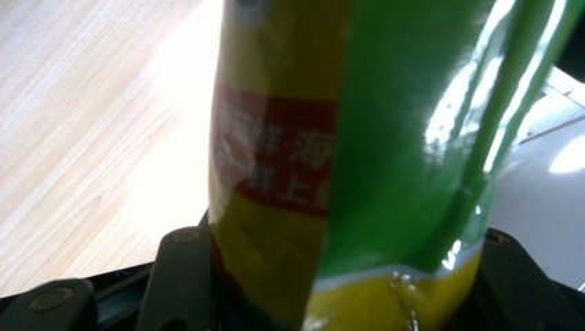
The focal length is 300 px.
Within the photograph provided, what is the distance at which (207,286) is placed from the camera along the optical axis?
0.062 m

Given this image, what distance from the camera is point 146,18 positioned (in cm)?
20.7

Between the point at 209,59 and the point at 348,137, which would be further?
the point at 209,59

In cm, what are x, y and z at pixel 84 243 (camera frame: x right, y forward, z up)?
(-21.0, 30.3, -8.0)

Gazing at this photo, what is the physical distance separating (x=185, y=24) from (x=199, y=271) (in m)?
0.224

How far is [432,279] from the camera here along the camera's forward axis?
0.201 ft

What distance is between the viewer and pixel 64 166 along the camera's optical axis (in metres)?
0.231

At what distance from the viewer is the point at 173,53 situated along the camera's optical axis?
24.2 centimetres

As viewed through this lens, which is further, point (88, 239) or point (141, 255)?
point (141, 255)

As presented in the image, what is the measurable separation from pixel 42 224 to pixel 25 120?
0.104 meters

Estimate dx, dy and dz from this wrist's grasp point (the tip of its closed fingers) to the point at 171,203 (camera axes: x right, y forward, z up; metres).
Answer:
(-0.160, 0.263, -0.041)

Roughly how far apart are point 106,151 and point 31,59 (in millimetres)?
94

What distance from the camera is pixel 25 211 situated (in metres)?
0.231

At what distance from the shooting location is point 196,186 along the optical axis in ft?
1.295

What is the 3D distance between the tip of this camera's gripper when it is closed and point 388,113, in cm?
6.7

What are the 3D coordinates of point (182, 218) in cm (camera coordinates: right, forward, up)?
(-15.3, 42.1, -7.5)

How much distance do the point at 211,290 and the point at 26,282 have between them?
0.323 metres

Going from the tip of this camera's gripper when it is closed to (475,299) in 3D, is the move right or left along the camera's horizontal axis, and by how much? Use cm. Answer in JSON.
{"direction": "right", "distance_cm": 2.9}

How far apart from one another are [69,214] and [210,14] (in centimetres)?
21.3

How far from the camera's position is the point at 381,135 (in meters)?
0.048

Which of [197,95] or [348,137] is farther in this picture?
[197,95]

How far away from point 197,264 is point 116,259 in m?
0.362

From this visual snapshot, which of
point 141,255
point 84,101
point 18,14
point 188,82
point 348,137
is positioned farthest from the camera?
point 141,255

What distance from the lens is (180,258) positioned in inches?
2.74

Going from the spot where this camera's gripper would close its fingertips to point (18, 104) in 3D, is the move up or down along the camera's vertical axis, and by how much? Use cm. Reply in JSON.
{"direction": "up", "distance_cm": 4.4}

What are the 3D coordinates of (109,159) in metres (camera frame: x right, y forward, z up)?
(-0.157, 0.258, 0.005)

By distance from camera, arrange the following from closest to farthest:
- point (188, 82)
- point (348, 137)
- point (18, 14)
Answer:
point (348, 137)
point (18, 14)
point (188, 82)
